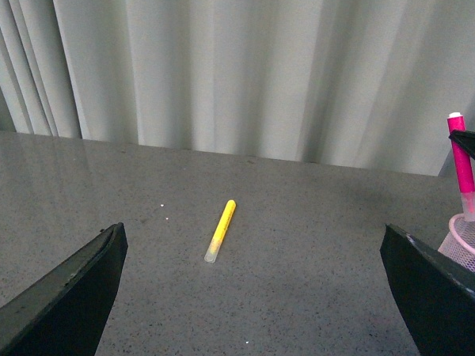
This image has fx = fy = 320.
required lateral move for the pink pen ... right
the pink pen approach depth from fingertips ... 22.6 cm
